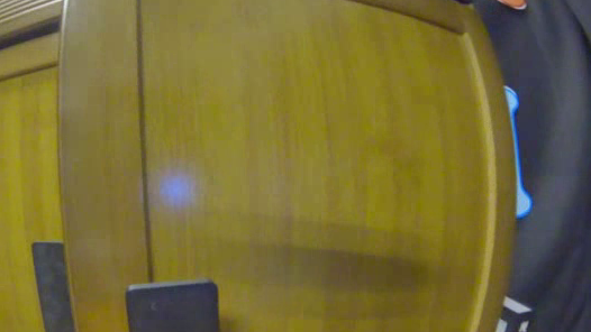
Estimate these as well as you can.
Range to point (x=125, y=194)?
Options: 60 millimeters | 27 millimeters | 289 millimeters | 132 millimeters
132 millimeters
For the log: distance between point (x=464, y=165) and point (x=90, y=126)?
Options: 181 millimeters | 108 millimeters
181 millimeters
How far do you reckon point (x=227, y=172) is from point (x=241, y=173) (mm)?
6 millimeters
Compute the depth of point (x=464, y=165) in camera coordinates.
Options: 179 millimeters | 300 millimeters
179 millimeters
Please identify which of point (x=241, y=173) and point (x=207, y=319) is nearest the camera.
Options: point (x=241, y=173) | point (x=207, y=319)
point (x=207, y=319)
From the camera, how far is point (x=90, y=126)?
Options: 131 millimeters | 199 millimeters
131 millimeters
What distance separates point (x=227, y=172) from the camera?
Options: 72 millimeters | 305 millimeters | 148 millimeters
148 millimeters
